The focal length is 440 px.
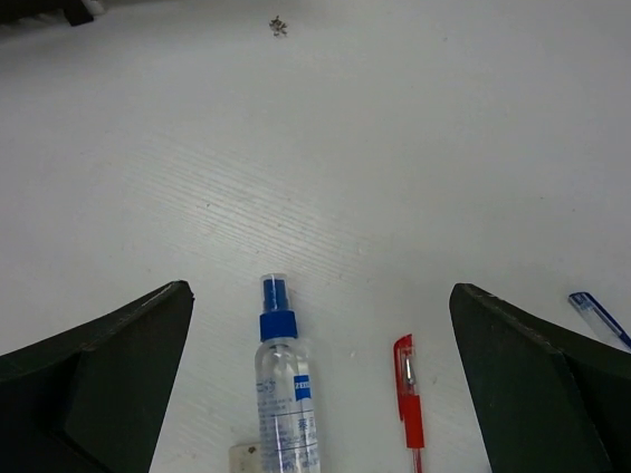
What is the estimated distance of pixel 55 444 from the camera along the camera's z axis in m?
0.08

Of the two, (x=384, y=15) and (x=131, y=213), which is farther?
(x=384, y=15)

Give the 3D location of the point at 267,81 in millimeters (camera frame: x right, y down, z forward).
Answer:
(-38, -123, 349)

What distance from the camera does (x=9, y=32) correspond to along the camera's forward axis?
14.65 inches

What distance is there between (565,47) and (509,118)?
89mm

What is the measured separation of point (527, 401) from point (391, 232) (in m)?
0.22

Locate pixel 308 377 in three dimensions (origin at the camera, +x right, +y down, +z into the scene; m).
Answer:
(-0.004, 0.082, 0.258)

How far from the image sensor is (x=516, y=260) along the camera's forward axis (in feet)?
0.97

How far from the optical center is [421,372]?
0.899ft

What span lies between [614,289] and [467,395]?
124 millimetres

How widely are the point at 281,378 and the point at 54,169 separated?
0.23 meters

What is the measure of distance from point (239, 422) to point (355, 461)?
0.07 m

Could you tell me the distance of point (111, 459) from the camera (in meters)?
0.10

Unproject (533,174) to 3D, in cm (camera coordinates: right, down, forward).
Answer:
(15.9, -4.5, 31.7)

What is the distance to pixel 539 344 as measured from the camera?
88 mm

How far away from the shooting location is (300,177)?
12.61 inches

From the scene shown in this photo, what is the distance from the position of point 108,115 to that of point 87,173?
5.1cm

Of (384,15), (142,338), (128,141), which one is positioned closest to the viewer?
(142,338)

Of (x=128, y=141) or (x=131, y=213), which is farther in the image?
(x=128, y=141)

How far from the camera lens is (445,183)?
0.32 metres

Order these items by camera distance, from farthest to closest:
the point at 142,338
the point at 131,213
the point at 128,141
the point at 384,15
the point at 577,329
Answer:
the point at 384,15, the point at 128,141, the point at 131,213, the point at 577,329, the point at 142,338

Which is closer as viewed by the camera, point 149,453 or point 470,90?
point 149,453

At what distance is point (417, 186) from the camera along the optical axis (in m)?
0.32
